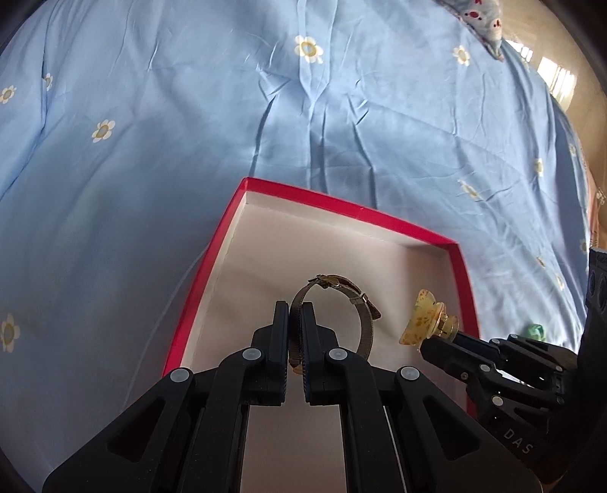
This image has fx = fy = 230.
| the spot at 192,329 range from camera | 4.6 inches. |
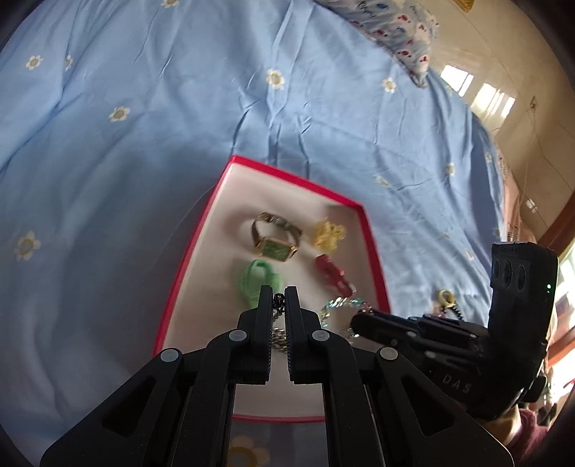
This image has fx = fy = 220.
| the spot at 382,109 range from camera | 18.0 inches. |
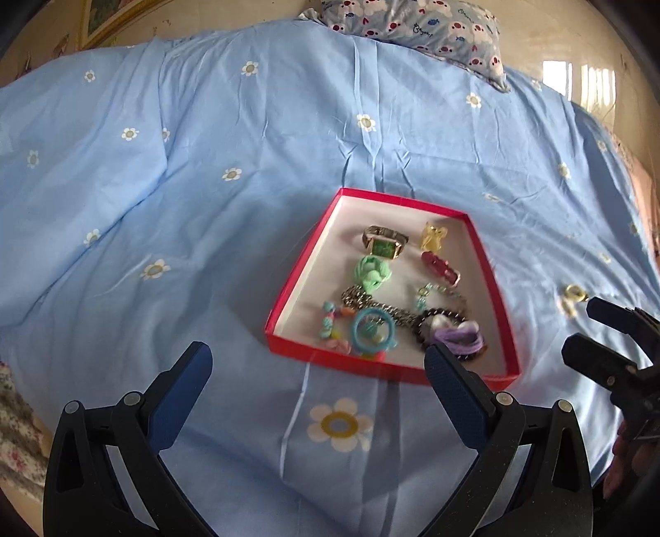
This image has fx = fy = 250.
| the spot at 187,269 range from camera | 12.2 inches. |
